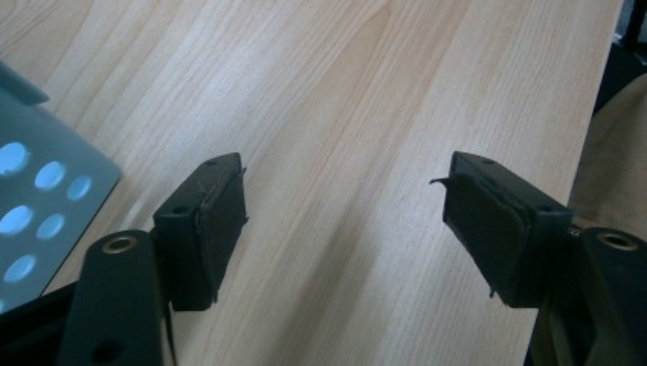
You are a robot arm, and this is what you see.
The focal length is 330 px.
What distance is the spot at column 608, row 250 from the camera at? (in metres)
0.064 meters

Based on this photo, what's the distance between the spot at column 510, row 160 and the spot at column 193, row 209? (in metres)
0.149 meters

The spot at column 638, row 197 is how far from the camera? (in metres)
0.182 meters

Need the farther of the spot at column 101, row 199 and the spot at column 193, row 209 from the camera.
the spot at column 101, row 199

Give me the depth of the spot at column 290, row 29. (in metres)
0.166 meters

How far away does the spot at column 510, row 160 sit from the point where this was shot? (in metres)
0.159 meters

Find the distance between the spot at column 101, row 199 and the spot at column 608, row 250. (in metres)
0.159 meters

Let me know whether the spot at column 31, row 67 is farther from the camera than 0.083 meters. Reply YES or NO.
YES

